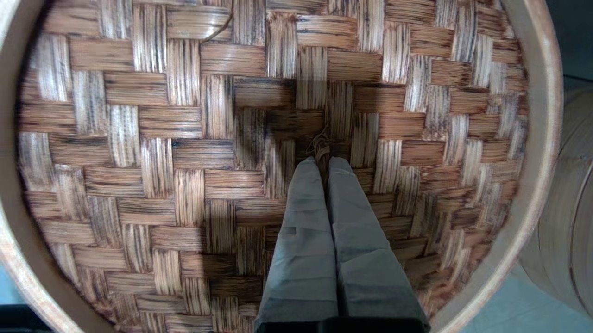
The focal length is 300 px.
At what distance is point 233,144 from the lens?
6.23 inches

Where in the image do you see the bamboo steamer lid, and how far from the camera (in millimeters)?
(185,139), 153 millimeters

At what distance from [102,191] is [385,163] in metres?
0.152

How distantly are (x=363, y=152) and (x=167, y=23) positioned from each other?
11.8cm

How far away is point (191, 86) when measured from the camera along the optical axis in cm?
14.7

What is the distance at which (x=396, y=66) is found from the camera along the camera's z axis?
162 mm

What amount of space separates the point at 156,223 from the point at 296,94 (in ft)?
0.338

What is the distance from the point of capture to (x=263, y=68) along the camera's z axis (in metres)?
0.150

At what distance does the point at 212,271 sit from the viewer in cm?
17.5

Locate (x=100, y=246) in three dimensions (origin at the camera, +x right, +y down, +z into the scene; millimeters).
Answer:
(-107, 41, 159)

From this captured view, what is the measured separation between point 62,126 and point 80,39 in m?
0.042

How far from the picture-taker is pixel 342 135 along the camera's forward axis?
16.7 centimetres

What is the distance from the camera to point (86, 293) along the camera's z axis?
6.33 inches

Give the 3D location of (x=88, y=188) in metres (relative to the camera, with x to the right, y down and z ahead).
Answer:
(-0.108, 0.010, 0.152)

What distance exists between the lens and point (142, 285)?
169 mm
